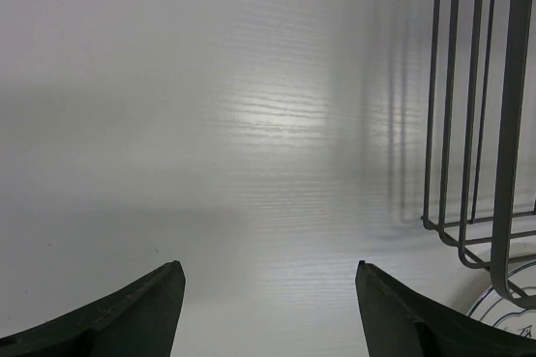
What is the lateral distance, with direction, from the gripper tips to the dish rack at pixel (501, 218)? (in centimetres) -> right 11.0
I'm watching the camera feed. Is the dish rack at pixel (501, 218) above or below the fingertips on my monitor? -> above
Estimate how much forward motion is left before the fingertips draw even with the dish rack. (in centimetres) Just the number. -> 3.4
